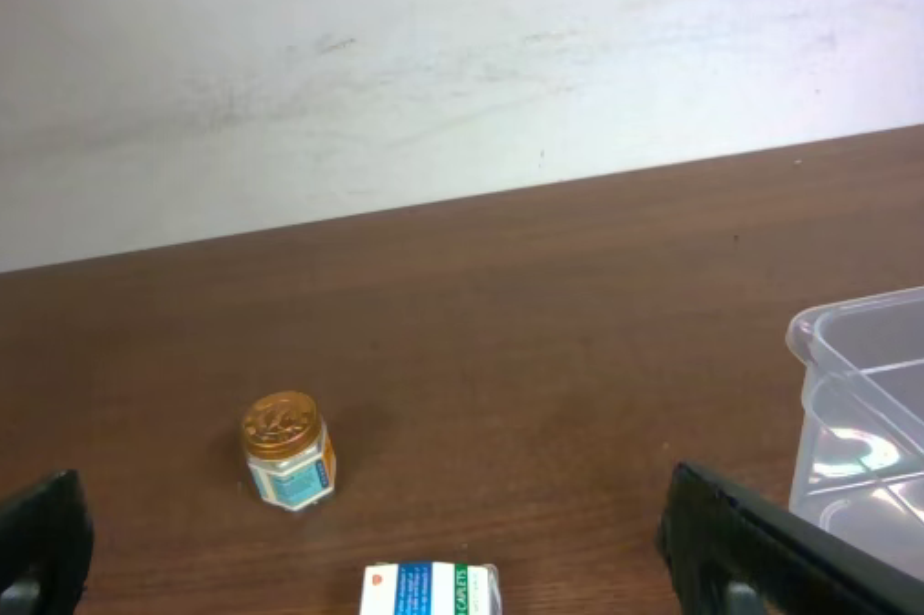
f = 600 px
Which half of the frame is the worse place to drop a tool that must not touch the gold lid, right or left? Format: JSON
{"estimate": "left"}
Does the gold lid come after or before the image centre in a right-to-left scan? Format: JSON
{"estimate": "after"}
